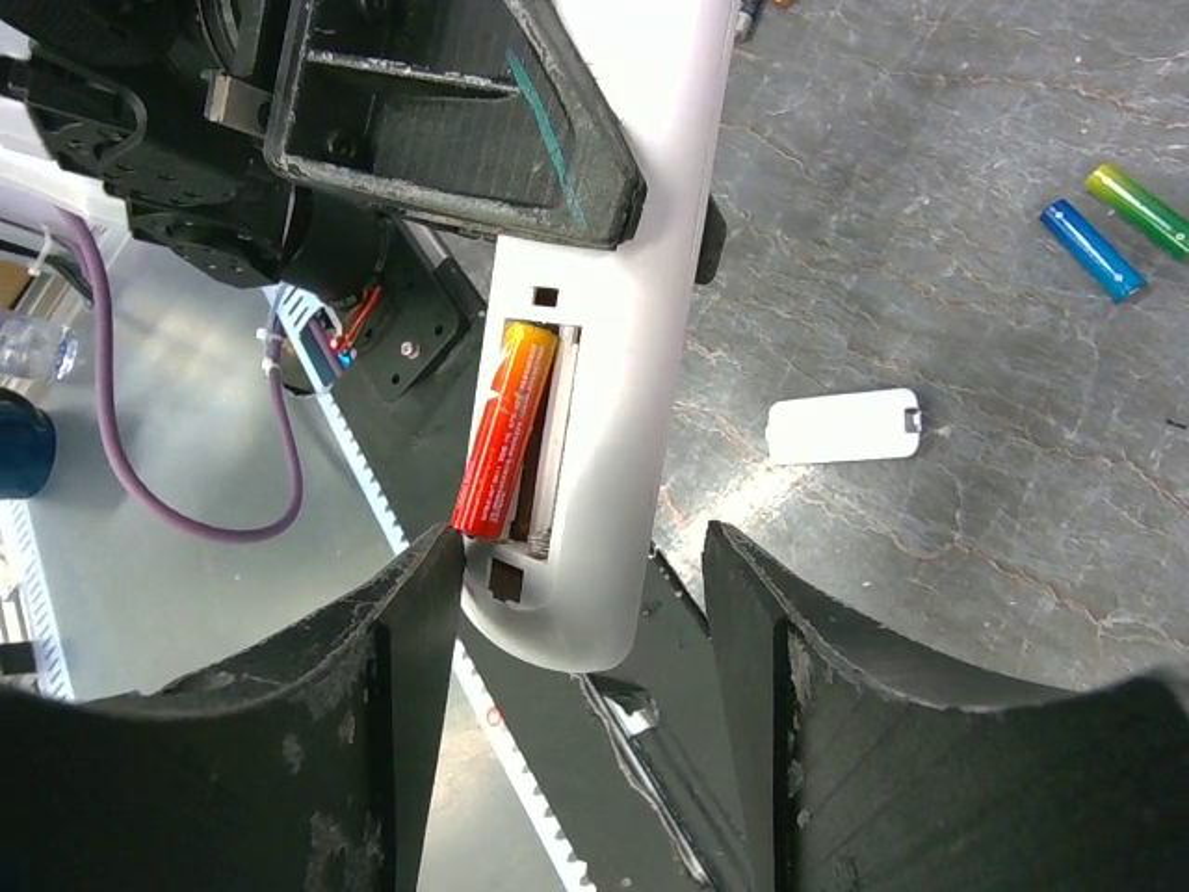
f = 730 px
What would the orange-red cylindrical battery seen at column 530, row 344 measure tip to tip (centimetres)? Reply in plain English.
The actual length of the orange-red cylindrical battery seen at column 530, row 344 is close to 4.2 centimetres.

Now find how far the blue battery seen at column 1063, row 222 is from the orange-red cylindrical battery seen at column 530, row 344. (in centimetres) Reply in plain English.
The orange-red cylindrical battery seen at column 530, row 344 and the blue battery seen at column 1063, row 222 are 22.7 centimetres apart.

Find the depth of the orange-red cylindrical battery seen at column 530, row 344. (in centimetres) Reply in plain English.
The orange-red cylindrical battery seen at column 530, row 344 is at a depth of 13.7 centimetres.

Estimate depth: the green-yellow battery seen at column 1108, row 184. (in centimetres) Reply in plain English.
The picture puts the green-yellow battery seen at column 1108, row 184 at a depth of 25.3 centimetres.

